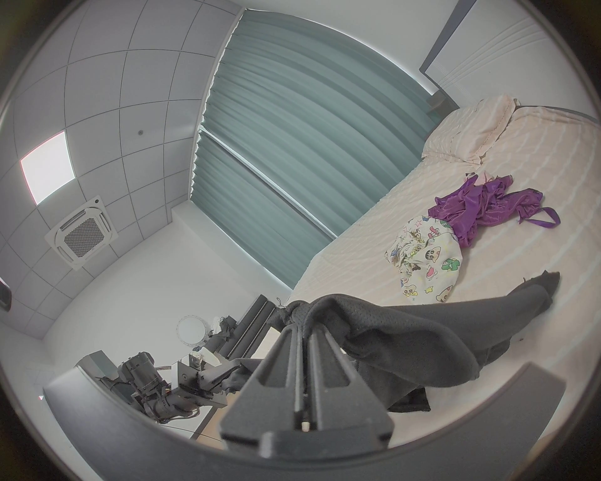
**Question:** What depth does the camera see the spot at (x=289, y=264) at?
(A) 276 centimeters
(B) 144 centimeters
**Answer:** (A) 276 centimeters

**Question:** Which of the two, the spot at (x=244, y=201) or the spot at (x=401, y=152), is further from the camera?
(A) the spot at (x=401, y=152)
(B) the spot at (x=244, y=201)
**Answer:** (B) the spot at (x=244, y=201)

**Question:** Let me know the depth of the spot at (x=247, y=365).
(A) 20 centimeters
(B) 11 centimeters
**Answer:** (A) 20 centimeters

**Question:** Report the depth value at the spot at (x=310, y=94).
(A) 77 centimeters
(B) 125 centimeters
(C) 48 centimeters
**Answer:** (B) 125 centimeters

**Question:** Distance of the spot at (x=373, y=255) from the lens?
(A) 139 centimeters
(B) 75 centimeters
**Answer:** (B) 75 centimeters

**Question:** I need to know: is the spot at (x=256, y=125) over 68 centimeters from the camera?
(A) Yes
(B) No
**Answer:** (A) Yes

